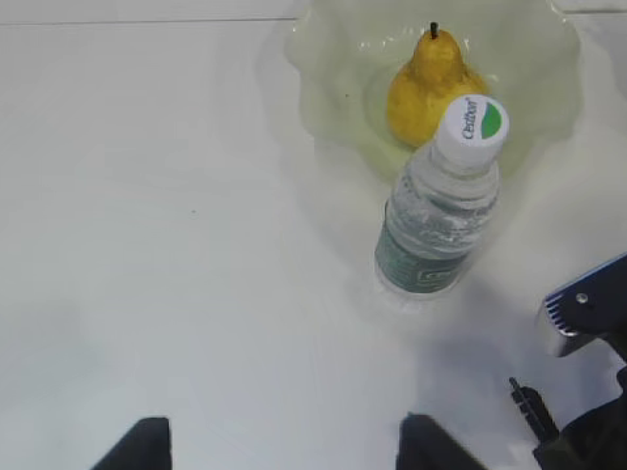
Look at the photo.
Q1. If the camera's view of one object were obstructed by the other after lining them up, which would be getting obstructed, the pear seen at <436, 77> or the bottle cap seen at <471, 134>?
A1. The pear

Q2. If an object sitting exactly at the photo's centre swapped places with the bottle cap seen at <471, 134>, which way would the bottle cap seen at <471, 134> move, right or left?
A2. Left

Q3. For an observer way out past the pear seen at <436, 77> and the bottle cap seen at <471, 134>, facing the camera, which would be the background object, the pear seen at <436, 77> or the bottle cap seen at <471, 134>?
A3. The bottle cap

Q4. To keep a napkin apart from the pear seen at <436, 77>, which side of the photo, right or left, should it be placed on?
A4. Left

